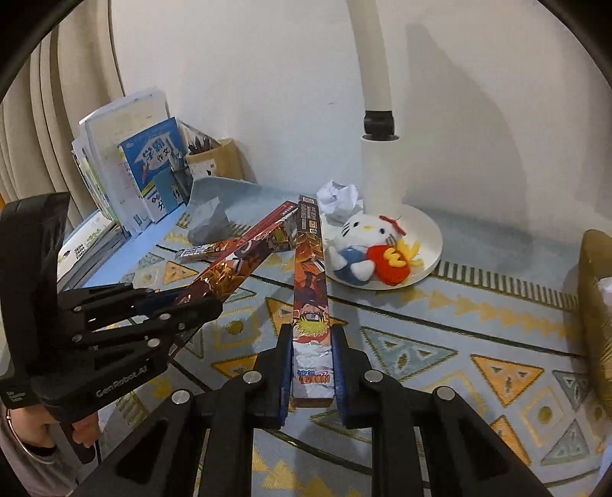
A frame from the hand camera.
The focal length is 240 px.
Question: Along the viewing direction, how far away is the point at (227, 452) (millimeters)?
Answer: 44 mm

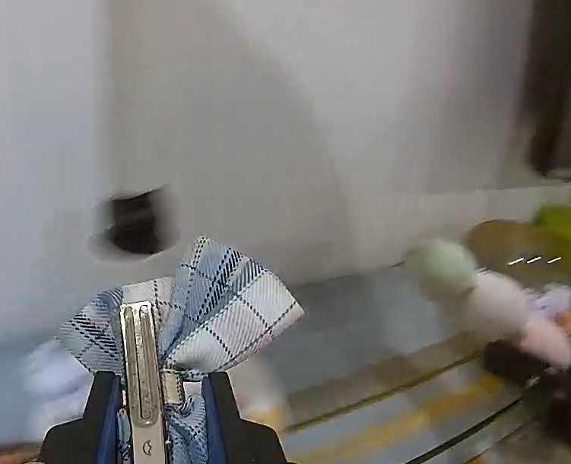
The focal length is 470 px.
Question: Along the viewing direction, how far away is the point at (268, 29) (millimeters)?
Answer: 314 mm

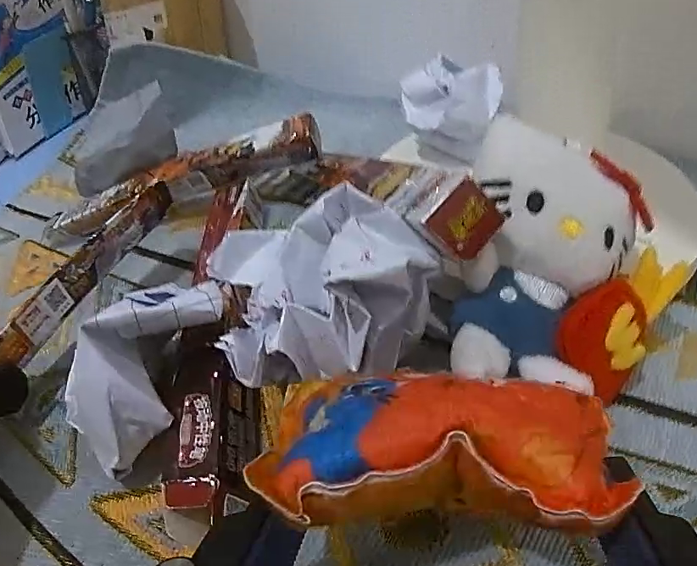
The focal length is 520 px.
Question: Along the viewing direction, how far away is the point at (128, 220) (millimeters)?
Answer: 209 mm

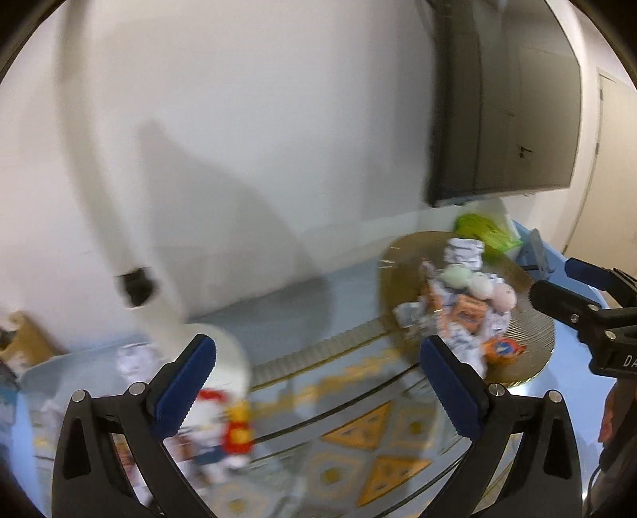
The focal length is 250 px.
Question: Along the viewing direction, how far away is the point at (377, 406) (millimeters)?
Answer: 227 mm

